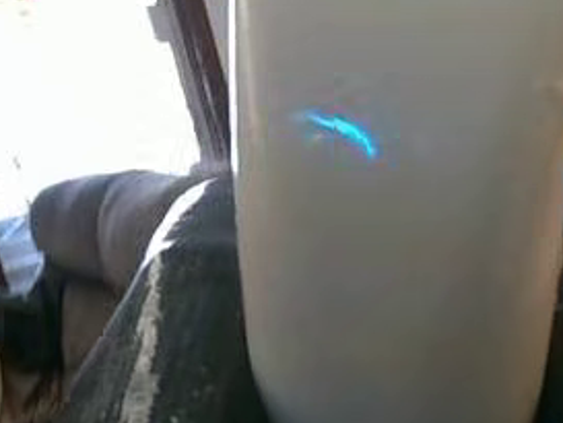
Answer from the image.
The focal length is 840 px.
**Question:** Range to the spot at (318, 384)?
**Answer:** It's roughly 57 mm from the lens.

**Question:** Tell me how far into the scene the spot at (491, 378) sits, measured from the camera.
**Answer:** That's 56 mm.

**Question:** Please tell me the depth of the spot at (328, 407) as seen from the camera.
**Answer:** 57 mm from the camera.

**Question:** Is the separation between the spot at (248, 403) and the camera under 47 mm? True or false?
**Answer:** False.

